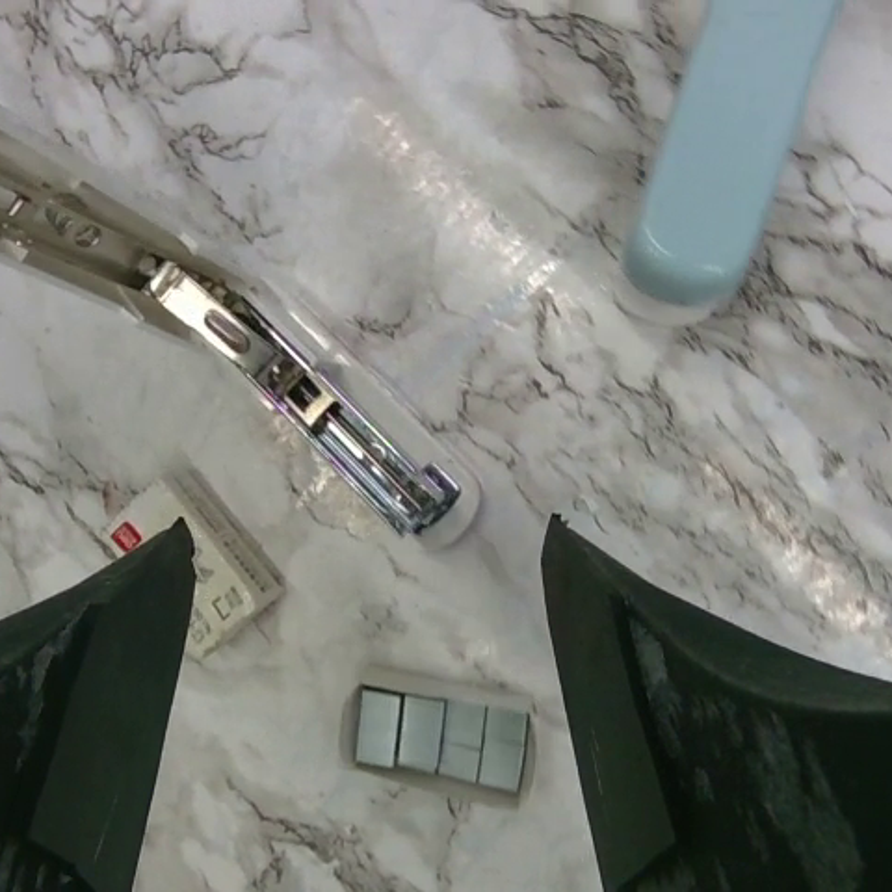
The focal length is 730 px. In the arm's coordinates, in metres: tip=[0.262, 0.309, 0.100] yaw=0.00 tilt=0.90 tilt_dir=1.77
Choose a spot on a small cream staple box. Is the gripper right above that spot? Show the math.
Small cream staple box: pixel (236, 577)
Going straight down, the gripper lands at: (428, 520)
Offset right in the image: about -0.063 m
Offset up in the image: about -0.019 m
Image right, in the arm's axes = (cos(yaw), sin(yaw)) = (cos(0.00), sin(0.00)) = (1.000, 0.000)
Image up, in the arm's axes = (-sin(yaw), cos(yaw)) = (0.000, 1.000)
Move = offset right * image right + offset up * image up = -0.063 * (1.000, 0.000) + (-0.019) * (0.000, 1.000) = (-0.063, -0.019) m
Goal = tip + move = (0.262, 0.309) + (-0.063, -0.019) = (0.199, 0.290) m
Distance to move = sqrt((-0.063)^2 + (-0.019)^2) = 0.066 m
Lined up (within 0.02 m)? 0.066 >= 0.02, so no
